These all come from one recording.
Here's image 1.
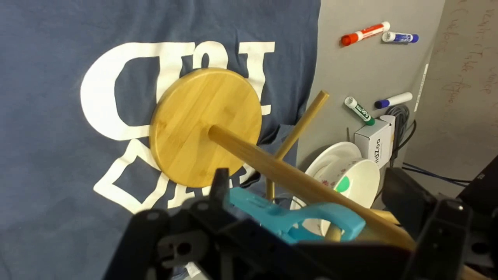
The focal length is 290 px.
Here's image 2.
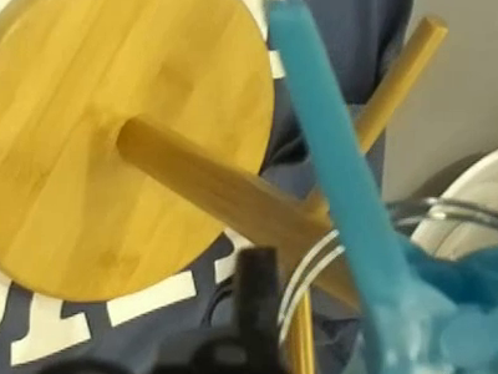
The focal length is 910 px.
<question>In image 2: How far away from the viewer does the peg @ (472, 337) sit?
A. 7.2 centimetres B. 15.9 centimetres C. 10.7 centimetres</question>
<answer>B. 15.9 centimetres</answer>
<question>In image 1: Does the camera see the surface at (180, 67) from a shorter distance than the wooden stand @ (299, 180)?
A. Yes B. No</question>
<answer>B. No</answer>
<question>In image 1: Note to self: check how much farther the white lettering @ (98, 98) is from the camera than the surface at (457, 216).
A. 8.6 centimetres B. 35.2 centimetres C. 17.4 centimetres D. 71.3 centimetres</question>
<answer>C. 17.4 centimetres</answer>
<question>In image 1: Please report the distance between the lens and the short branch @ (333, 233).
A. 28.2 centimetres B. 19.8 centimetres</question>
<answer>B. 19.8 centimetres</answer>
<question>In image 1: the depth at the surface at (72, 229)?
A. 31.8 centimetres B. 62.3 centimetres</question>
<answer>A. 31.8 centimetres</answer>
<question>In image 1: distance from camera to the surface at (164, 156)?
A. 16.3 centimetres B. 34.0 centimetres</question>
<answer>B. 34.0 centimetres</answer>
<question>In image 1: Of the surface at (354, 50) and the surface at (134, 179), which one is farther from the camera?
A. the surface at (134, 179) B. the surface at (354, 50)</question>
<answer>B. the surface at (354, 50)</answer>
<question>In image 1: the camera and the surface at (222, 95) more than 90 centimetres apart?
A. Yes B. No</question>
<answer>B. No</answer>
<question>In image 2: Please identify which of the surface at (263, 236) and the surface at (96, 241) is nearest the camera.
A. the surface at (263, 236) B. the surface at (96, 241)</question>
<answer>A. the surface at (263, 236)</answer>
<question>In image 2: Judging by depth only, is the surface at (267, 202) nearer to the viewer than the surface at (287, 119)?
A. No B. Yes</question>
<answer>B. Yes</answer>
